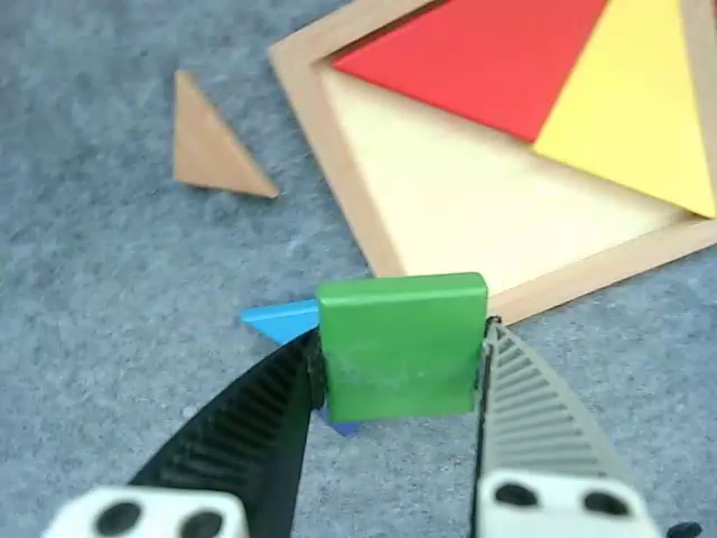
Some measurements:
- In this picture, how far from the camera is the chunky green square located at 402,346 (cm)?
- It's 12.3 centimetres away.
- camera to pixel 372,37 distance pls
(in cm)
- It's 15.0 centimetres away.
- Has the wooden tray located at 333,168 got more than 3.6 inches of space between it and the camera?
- yes
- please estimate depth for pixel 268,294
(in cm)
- Roughly 19.3 centimetres.
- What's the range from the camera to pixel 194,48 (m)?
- Somewhere near 0.158 metres.
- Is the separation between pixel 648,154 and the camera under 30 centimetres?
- yes
